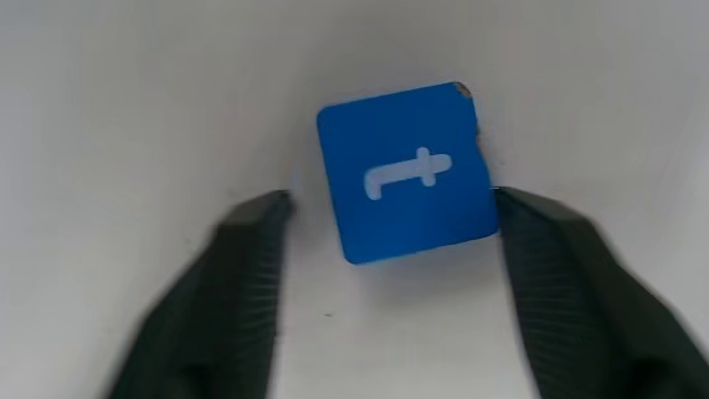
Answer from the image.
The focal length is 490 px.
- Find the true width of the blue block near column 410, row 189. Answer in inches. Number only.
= 1.3
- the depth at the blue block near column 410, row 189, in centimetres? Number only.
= 10.0
